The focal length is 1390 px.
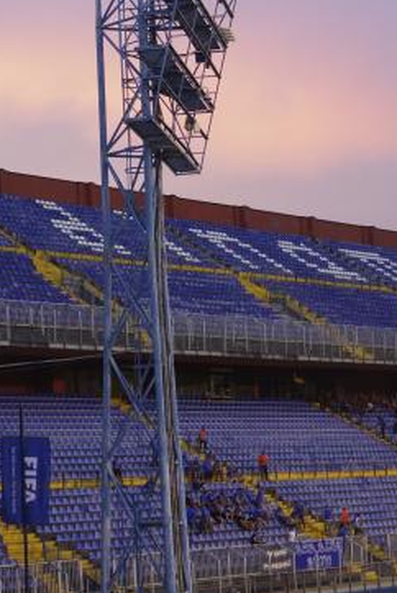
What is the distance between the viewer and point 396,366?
2121 inches

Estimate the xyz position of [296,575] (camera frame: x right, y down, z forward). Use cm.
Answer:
(238, 684, 3399)

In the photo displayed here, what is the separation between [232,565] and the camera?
32.4 metres

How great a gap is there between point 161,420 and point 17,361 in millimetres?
23540

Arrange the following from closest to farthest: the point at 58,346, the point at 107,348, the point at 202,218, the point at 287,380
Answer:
1. the point at 107,348
2. the point at 58,346
3. the point at 287,380
4. the point at 202,218

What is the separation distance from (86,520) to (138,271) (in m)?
18.2

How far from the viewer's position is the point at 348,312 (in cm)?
5868

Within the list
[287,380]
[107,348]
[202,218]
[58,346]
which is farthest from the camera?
[202,218]

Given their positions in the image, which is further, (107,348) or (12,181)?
(12,181)

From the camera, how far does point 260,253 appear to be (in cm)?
6348

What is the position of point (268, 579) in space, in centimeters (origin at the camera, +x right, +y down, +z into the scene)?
(165, 673, 3302)

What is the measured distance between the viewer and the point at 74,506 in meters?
35.1

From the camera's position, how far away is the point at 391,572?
3684 centimetres

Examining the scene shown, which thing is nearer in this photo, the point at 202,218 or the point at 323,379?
the point at 323,379

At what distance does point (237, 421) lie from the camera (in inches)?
1841

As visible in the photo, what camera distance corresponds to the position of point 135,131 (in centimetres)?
2205

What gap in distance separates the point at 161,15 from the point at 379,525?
22.9m

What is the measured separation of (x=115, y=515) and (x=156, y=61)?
15.9 m

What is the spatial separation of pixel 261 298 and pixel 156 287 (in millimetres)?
34484

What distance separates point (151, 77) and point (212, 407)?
2731cm

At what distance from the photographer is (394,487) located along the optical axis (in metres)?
44.9

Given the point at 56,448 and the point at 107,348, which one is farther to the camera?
the point at 56,448

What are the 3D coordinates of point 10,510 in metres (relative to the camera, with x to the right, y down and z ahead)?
(-3.22, 3.67, 23.69)
